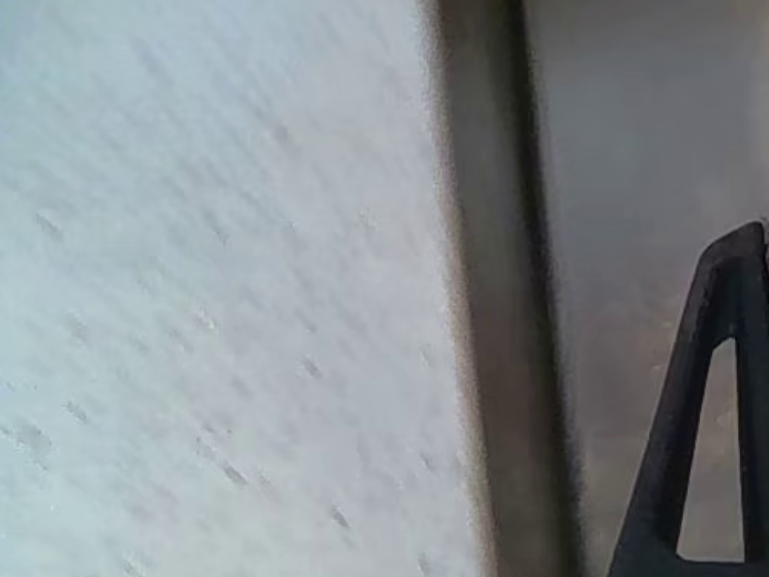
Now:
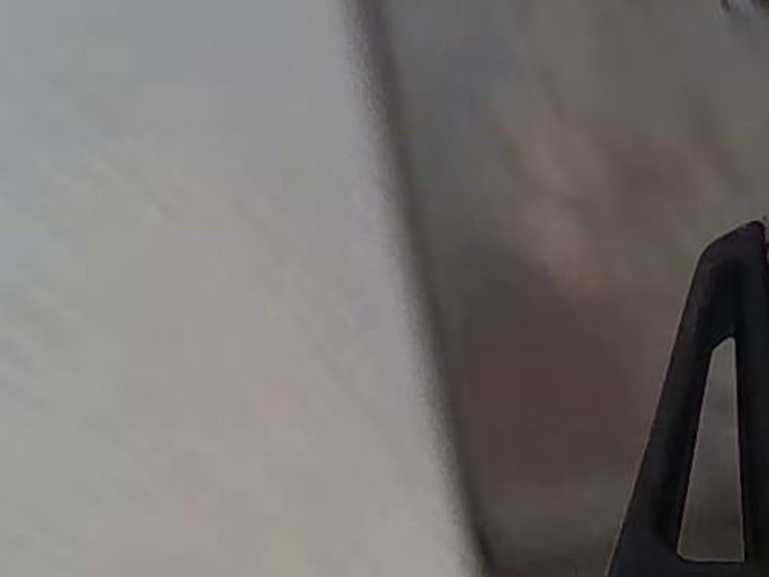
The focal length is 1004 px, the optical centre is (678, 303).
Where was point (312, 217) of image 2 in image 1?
[465, 542]
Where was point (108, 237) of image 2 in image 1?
[274, 551]
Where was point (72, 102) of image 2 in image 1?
[260, 417]
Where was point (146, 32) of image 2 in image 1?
[334, 351]
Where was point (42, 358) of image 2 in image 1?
out of view
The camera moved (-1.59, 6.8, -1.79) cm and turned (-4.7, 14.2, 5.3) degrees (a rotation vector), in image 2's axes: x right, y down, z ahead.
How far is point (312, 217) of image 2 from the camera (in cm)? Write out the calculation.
Match in image 1: (465, 542)
Lens distortion: small
Corrected for the turn = (465, 542) rotated by (4.7, -14.2, -5.3) degrees = (213, 505)
Shift in y = 505 - 217 = 288 px
Pixels from centre = 505 - 303 = 202 px
Depth = (focal length · move down - pixels from centre · move ahead) / shift = (1004 · 6.8 - 202 · (-1.79)) / 288 = (6827.2 - (-361.58)) / 288 = 7188.78 / 288 = 25.0 cm
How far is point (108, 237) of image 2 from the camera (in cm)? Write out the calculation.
Match in image 1: (274, 551)
Lens distortion: small
Corrected for the turn = (274, 551) rotated by (4.7, -14.2, -5.3) degrees = (-16, 547)
Shift in y = 547 - 237 = 310 px
Pixels from centre = 547 - 303 = 244 px
Depth = (focal length · move down - pixels from centre · move ahead) / shift = (1004 · 6.8 - 244 · (-1.79)) / 310 = (6827.2 - (-436.76)) / 310 = 7263.96 / 310 = 23.4 cm
